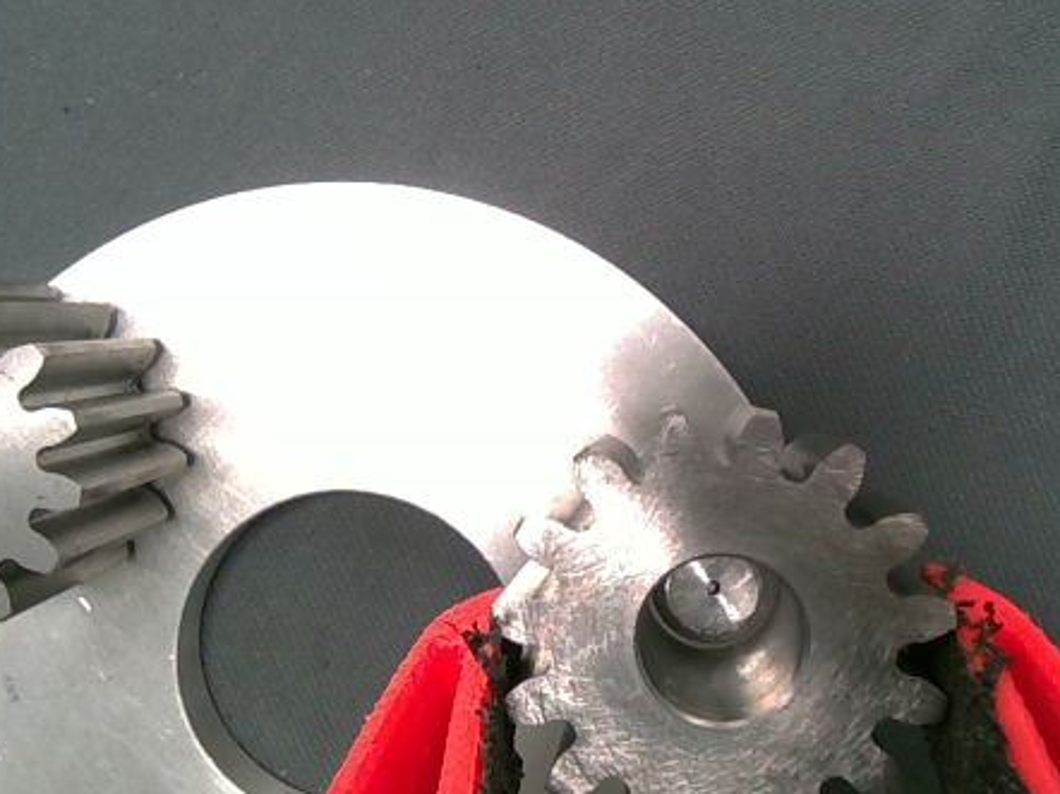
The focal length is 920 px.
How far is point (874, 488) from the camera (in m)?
0.141
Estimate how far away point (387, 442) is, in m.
0.133
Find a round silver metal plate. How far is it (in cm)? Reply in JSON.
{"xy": [416, 346], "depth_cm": 13.2}
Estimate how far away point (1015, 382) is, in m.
0.139
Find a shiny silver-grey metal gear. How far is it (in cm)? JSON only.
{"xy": [725, 730], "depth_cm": 8.0}
